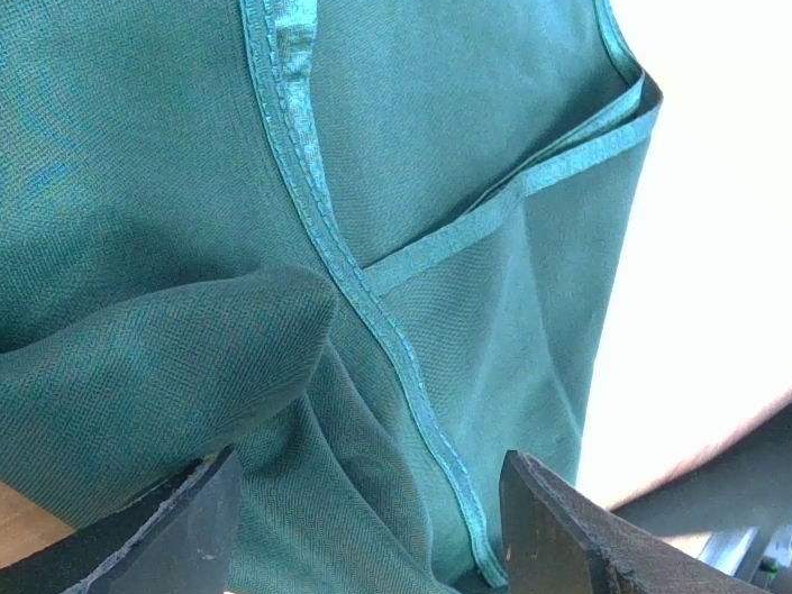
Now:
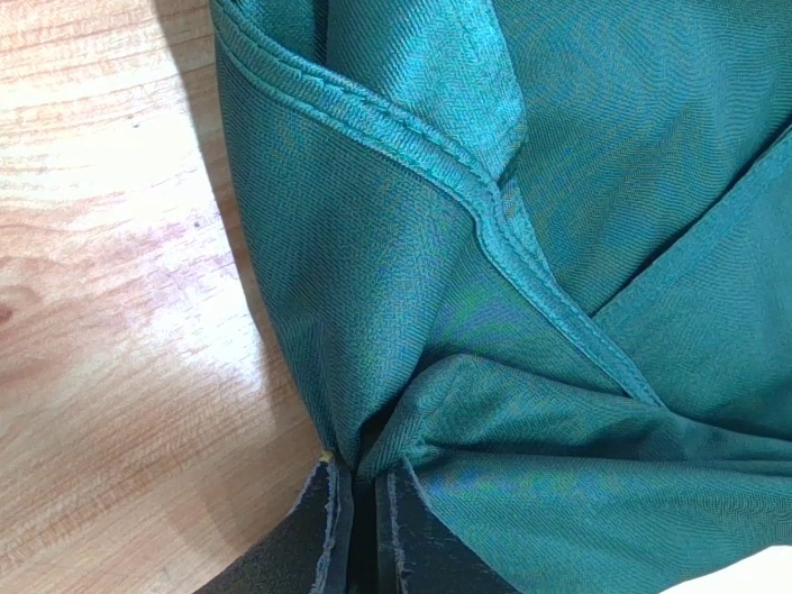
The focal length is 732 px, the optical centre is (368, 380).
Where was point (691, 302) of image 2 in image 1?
[429, 359]
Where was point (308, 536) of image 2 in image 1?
on the gripper
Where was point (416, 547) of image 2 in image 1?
on the gripper
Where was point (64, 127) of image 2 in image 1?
out of view
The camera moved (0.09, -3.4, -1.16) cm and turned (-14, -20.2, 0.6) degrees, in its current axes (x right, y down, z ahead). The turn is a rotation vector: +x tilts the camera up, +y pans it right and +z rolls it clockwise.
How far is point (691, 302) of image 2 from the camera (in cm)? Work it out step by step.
Match in image 1: (429, 359)
Lens distortion: small
Corrected for the turn = (429, 359) rotated by (14, 20.2, -0.6) degrees = (717, 159)
Parallax in y = 159 − 302 = -143 px
Pixels from centre = 159 − 380 = -221 px
Depth = (focal length × move down − pixels from centre × move ahead) ÷ parallax = (732 × (-3.4) − (-221) × (-1.16)) ÷ (-143) = (-2488.8 − 256.36) ÷ (-143) = -2745.16 ÷ (-143) = 19.2 cm
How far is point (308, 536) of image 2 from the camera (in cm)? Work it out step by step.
Match in image 1: it moves with the camera, so can't triangulate
Depth ≈ 9.8 cm
